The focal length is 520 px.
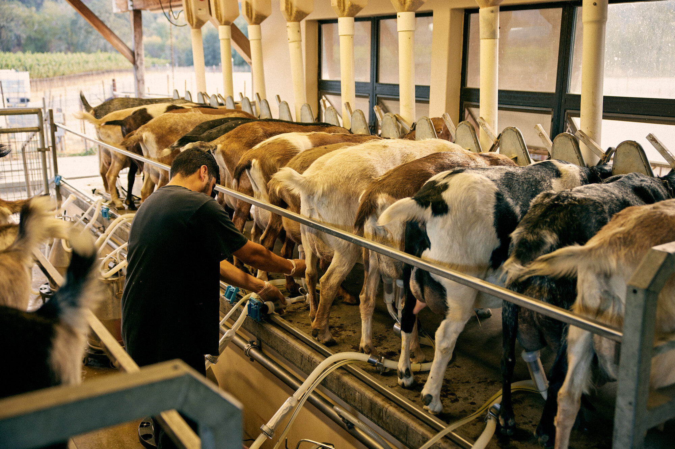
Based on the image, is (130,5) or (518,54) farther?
(130,5)

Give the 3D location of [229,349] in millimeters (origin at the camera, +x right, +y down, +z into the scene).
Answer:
(-732, 851, 3545)

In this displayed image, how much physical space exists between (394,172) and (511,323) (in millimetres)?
901

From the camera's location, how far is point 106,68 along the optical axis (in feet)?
52.0

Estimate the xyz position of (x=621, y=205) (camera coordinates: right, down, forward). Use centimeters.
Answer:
(113, -8, 207)

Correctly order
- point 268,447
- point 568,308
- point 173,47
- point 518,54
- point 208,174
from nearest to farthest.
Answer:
point 568,308 < point 208,174 < point 268,447 < point 518,54 < point 173,47

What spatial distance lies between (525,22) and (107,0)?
686 inches

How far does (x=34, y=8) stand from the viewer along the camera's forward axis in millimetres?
16188

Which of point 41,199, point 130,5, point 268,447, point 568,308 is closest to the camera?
point 41,199

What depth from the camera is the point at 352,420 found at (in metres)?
2.39

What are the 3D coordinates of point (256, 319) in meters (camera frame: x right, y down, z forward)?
(-0.48, 0.56, 3.08)

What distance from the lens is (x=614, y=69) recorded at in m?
4.96

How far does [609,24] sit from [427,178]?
3.68 meters

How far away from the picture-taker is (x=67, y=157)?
42.2 ft

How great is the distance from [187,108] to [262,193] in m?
2.88

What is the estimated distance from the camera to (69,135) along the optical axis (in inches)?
555

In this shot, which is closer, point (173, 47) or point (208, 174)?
point (208, 174)

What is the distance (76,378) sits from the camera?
1.11 meters

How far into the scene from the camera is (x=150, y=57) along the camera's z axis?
727 inches

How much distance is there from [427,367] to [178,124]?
348cm

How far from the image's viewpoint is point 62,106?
14281 millimetres

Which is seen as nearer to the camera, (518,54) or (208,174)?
(208,174)

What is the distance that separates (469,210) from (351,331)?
1.27 metres
